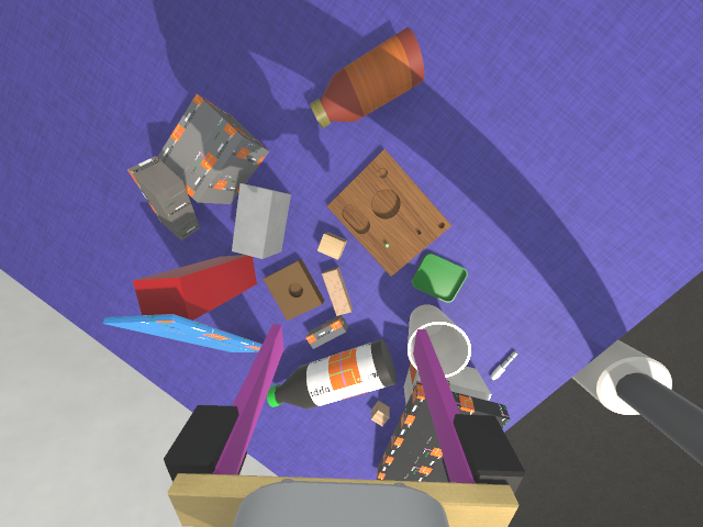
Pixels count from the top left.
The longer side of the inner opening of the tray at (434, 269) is 0.06 metres.
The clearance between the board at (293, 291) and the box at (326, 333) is 0.03 metres.
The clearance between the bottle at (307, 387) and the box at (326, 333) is 0.02 metres.
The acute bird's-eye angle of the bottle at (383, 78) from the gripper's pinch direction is 28°.
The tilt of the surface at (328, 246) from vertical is 90°.
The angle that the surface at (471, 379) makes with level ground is 90°.
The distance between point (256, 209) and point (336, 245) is 0.11 metres.
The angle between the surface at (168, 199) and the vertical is 0°.
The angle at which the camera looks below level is 77°.
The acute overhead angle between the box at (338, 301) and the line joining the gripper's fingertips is 70°.
